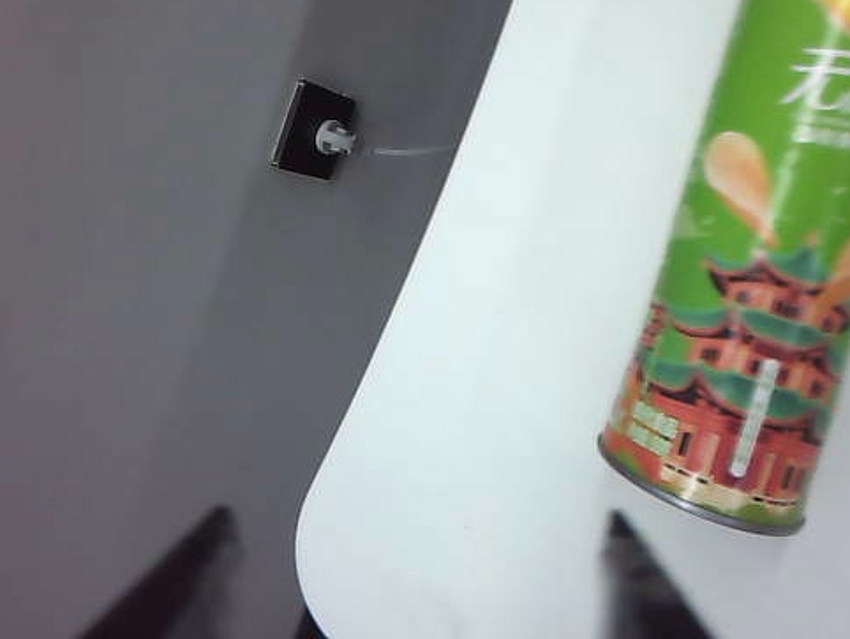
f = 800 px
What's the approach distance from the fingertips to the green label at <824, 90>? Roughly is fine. Approximately 6 inches.
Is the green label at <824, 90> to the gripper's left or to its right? Right.
